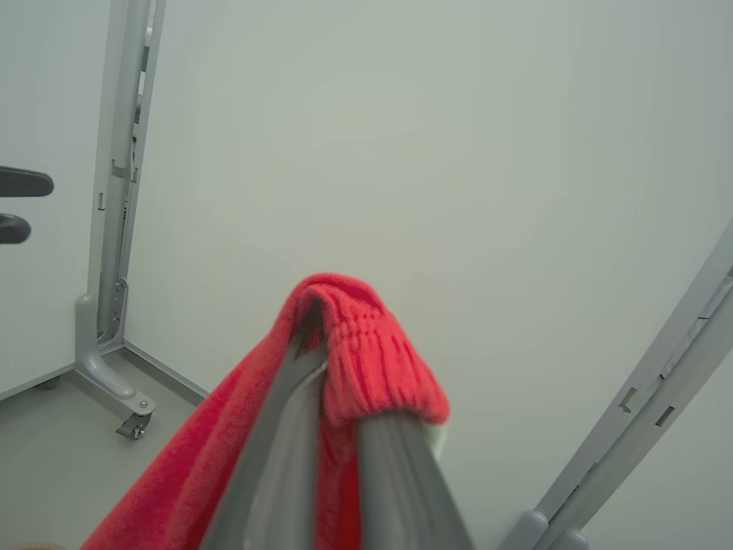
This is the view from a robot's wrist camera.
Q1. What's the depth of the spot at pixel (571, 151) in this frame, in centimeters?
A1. approx. 53.2 centimetres

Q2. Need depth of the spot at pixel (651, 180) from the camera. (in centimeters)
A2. approx. 51.6 centimetres

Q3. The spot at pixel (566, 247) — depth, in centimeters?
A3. approx. 56.4 centimetres

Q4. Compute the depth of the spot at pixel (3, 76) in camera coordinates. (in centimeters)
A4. approx. 44.7 centimetres

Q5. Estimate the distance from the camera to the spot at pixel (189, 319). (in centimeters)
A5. approx. 79.8 centimetres

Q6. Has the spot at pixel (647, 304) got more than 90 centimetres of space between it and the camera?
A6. nope

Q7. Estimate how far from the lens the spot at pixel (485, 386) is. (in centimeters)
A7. approx. 63.9 centimetres

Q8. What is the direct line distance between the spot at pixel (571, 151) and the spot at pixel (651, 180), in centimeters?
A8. approx. 10.4 centimetres

